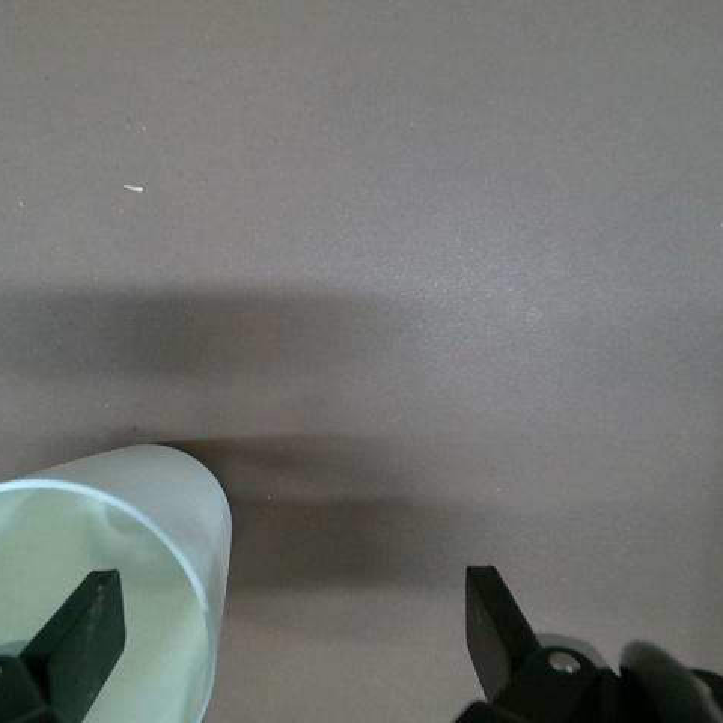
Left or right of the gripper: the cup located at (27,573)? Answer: left
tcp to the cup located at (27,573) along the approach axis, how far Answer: 1.2 cm
